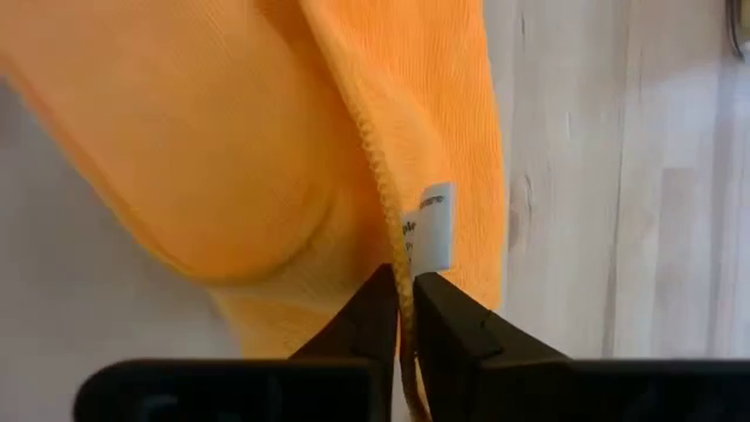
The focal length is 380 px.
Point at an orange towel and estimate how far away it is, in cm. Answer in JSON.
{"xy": [259, 121], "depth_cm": 12.8}
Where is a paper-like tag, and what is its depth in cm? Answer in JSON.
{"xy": [428, 259], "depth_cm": 10.5}
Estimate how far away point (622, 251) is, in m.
0.238
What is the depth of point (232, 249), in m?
0.129
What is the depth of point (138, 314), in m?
0.120
